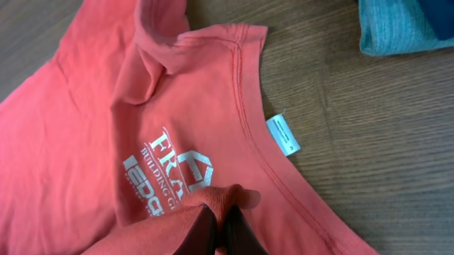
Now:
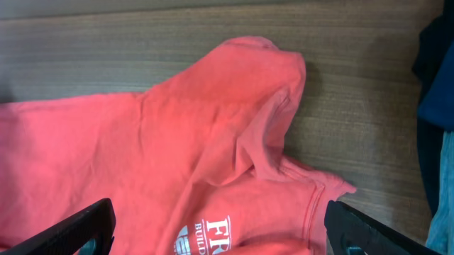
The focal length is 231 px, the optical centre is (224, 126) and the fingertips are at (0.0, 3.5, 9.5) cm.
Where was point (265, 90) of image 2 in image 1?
out of view
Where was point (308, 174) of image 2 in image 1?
[200, 33]
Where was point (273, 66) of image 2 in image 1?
out of view
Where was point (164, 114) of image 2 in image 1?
[80, 63]
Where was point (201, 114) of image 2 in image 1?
[109, 45]
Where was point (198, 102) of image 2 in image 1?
[102, 33]
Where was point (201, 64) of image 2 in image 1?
out of view
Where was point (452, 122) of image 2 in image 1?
out of view
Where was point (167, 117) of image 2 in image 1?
[85, 65]
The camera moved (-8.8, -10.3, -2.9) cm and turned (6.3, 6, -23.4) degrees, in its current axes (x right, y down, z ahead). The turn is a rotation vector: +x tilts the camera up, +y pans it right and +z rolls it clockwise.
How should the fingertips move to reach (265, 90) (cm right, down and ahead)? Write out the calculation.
Match in image 1: out of view, so can't triangulate
Depth: about 26.9 cm
Right of the camera = (x - centre x) * depth / focal length = (265 - 224) * 26.9 / 231 = 4.8 cm
Down from the camera = (y - centre y) * depth / focal length = (90 - 126) * 26.9 / 231 = -4.2 cm
From the fingertips = (right, down, depth) - fingertips = (4.8, -4.2, 26.9) - (0.0, 3.5, 9.5) = (4.8, -7.7, 17.4) cm
If I closed now, would that point be between the fingertips? no
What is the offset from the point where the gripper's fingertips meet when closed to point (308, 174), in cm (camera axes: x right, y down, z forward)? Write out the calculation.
Match in image 1: (200, 33)
Lens distortion: small
Without the rotation = (200, 33) rotated by (-6.3, -6, 23.4) degrees = (210, 54)
Parallax in y = 54 - 174 = -120 px
Pixels from centre = 54 - 126 = -72 px
Depth = (focal length * move down - pixels from centre * move ahead) / parallax = (231 * (-10.3) - (-72) * (-2.9)) / (-120) = (-2379.3 - 208.8) / (-120) = -2588.1 / (-120) = 21.6 cm
Right of the camera = (x - centre x) * depth / focal length = (308 - 224) * 21.6 / 231 = 7.9 cm
Down from the camera = (y - centre y) * depth / focal length = (174 - 126) * 21.6 / 231 = 4.5 cm
From the fingertips = (right, down, depth) - fingertips = (7.9, 4.5, 21.6) - (0.0, 3.5, 9.5) = (7.9, 1.0, 12.1) cm
If I closed now, would that point be between the fingertips? no
